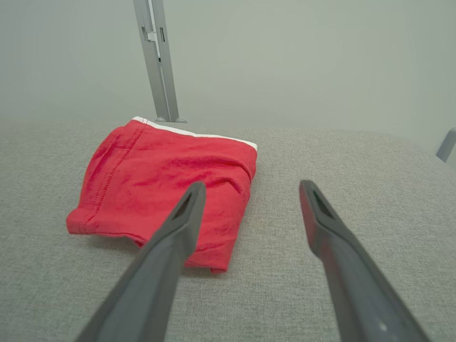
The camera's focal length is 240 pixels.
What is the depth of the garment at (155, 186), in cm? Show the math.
Physical size: about 15.3 cm
Endpoints: (88, 167), (244, 211)
Size in pixels = sqrt((244 - 88)^2 + (211 - 167)^2) = 162 px
Depth = focal length * physical size / size in pixels = 240 * 15.3 / 162 = 22.7 cm
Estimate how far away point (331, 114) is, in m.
0.761
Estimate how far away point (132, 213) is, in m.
0.203
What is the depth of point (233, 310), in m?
0.173
